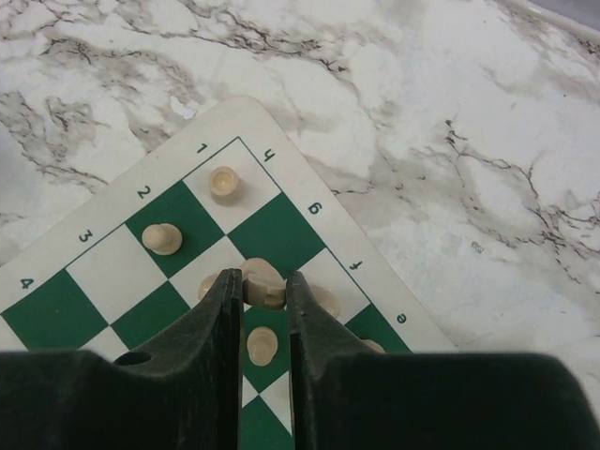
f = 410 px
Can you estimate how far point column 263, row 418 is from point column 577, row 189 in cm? 21.1 centimeters
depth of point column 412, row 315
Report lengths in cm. 21.5 centimeters
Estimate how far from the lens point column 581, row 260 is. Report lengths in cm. 22.9 centimeters
